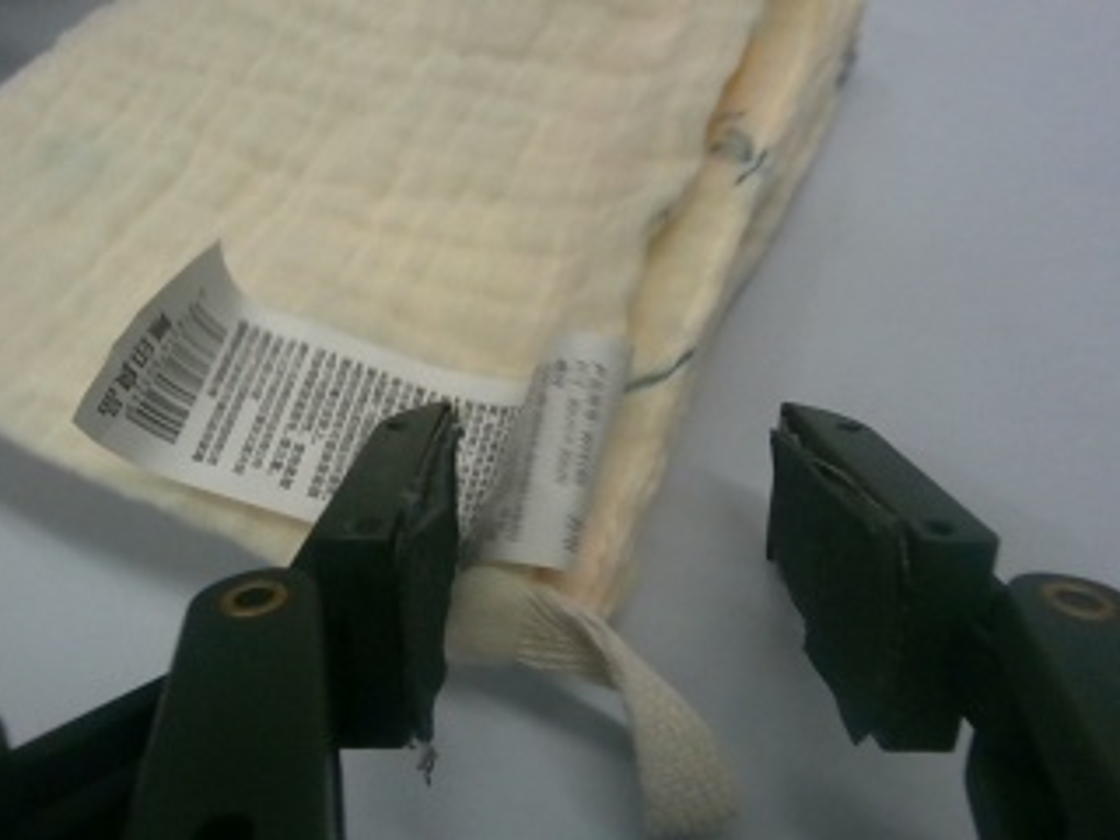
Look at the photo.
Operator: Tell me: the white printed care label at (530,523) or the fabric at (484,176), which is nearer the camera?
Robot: the white printed care label
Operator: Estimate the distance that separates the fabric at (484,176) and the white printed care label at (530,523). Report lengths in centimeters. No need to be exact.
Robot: 9 cm
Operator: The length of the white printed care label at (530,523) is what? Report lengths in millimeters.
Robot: 32 mm
